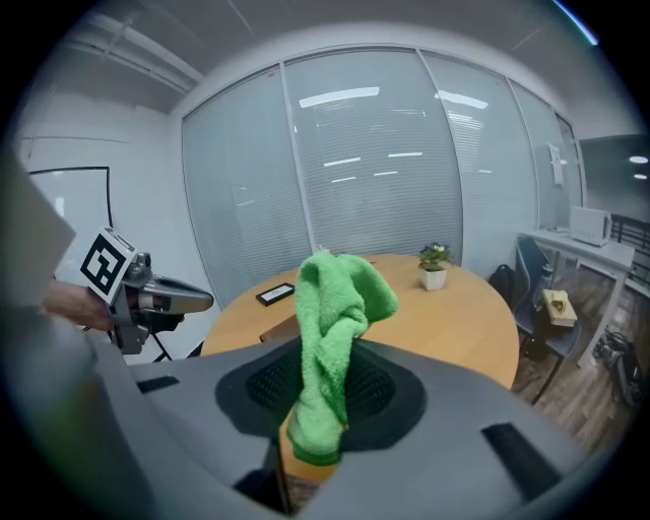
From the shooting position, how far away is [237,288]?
48.54 inches

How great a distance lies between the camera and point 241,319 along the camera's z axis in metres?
0.458

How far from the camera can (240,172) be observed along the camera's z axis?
0.950 meters

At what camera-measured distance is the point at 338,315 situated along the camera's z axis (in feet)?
0.306

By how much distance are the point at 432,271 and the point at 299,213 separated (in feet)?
2.785

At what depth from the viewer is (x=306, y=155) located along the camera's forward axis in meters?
0.882

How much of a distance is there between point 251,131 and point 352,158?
776 mm

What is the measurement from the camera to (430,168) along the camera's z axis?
2.663 feet

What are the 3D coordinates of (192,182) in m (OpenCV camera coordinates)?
(-1.189, -0.702, 1.007)

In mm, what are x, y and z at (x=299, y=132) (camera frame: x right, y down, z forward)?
(-186, -862, 838)

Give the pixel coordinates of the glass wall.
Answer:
(355, 152)

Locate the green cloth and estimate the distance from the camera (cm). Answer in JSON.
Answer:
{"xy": [340, 296], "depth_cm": 9.5}

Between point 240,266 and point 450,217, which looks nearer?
point 450,217

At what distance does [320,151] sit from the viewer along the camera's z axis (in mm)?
867

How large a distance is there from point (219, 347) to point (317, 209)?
0.892 m

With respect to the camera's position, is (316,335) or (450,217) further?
(450,217)

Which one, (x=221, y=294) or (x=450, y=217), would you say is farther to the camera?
(x=221, y=294)

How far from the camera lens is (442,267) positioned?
402mm

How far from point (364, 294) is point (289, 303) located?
0.456m
